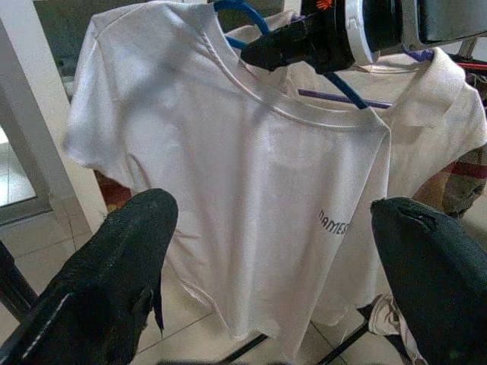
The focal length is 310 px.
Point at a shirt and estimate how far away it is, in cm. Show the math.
Pixel: (251, 198)
Edge pixels: (95, 16), (373, 294)
Size in the image = √((373 - 95)² + (294 - 16)²) = 393 px
Actual size ≈ 47.2 cm
Distance from the camera = focal length × actual size / size in the image = 310 × 47.2 / 393 = 37.2 cm
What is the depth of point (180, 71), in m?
0.338
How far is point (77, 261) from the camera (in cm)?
6.3
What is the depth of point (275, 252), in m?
0.440
